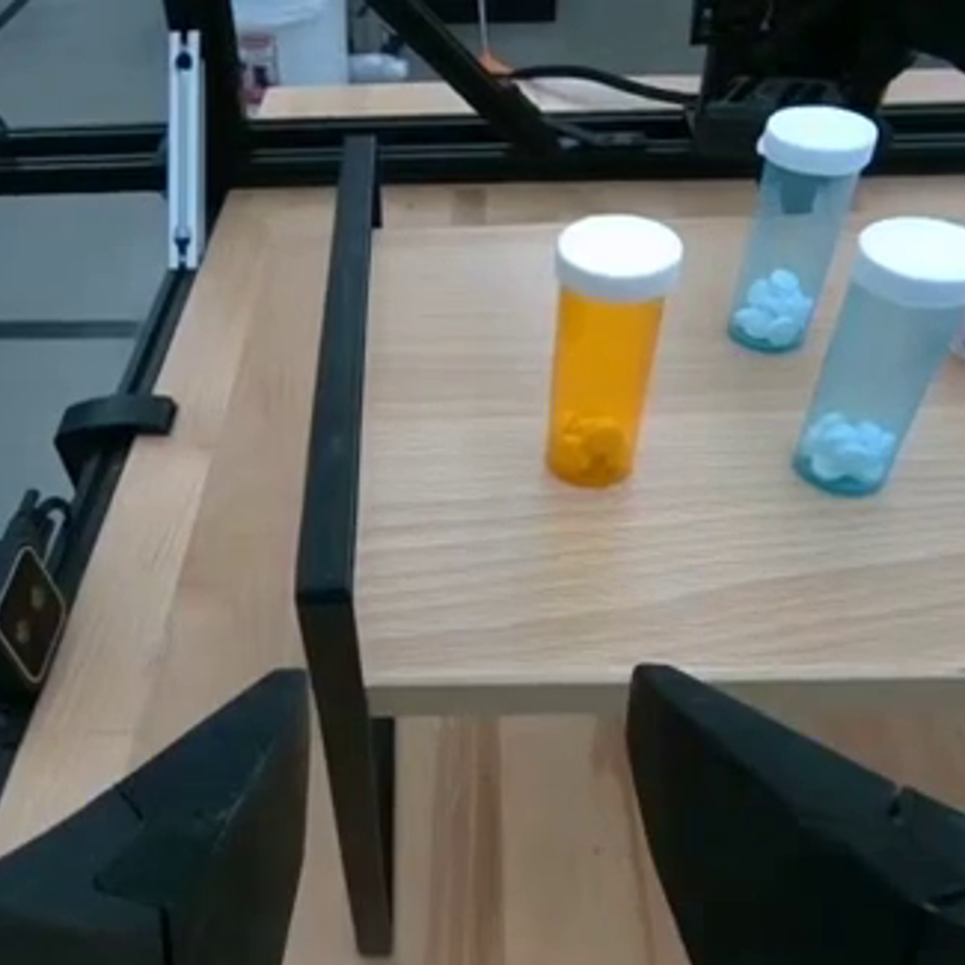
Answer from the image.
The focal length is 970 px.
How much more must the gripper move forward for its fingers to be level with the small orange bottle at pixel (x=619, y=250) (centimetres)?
about 11.7 centimetres

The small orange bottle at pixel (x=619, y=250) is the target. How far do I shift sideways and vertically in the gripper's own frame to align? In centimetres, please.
right: 4.1 centimetres, up: 4.1 centimetres

